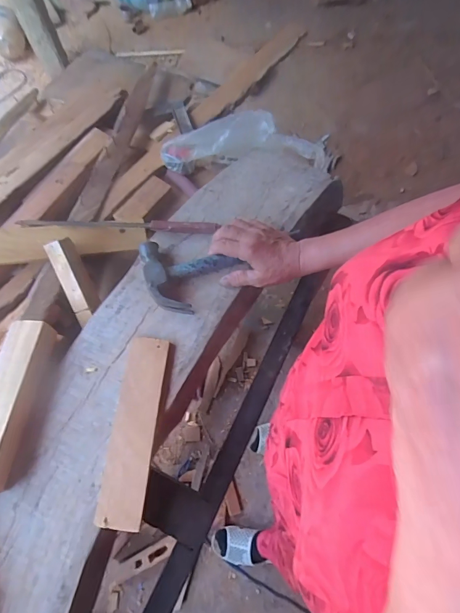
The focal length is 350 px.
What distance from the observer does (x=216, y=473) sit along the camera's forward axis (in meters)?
0.482

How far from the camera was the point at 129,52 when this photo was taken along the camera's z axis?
1.854 metres

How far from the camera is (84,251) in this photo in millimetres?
534

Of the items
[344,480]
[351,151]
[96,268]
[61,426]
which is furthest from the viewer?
[351,151]

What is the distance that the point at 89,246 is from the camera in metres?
0.534

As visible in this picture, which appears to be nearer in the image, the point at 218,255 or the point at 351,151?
the point at 218,255

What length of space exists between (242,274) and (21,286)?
34.1cm

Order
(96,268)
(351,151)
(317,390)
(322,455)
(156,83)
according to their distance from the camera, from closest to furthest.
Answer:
(322,455)
(317,390)
(96,268)
(156,83)
(351,151)

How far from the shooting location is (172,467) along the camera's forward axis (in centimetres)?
111.5

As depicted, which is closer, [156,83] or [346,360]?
[346,360]

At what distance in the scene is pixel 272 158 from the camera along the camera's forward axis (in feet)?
2.000

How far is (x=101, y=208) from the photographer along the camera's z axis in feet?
1.955

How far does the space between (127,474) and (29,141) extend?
614 millimetres

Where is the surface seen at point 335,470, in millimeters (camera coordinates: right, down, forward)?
(59, 91, 195)

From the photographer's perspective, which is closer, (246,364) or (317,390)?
(317,390)

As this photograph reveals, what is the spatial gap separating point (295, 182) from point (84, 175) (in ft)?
1.165

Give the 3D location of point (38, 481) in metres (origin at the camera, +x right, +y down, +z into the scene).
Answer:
(-0.221, 0.203, 0.403)

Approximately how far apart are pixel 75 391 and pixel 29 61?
213.5cm

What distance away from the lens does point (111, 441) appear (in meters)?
0.407

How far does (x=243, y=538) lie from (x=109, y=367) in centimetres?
80.6

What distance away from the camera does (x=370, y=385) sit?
20.4 cm

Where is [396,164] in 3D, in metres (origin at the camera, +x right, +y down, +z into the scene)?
(0.837, -0.713, 1.749)

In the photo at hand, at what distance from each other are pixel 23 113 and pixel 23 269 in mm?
356
